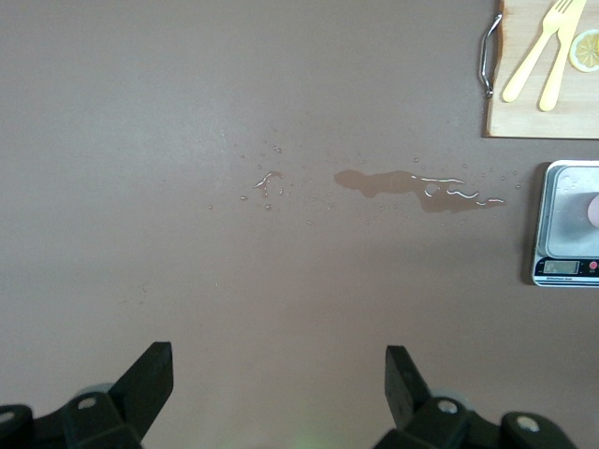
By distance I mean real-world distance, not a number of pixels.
[INFO] the point at (x=58, y=257) → the point at (x=377, y=332) length: 22 inches
[INFO] true distance the point at (x=107, y=265) to the point at (x=305, y=436): 19 inches
[INFO] depth to the point at (x=58, y=257): 25 inches
[INFO] the point at (x=305, y=436) range from camera: 27 inches
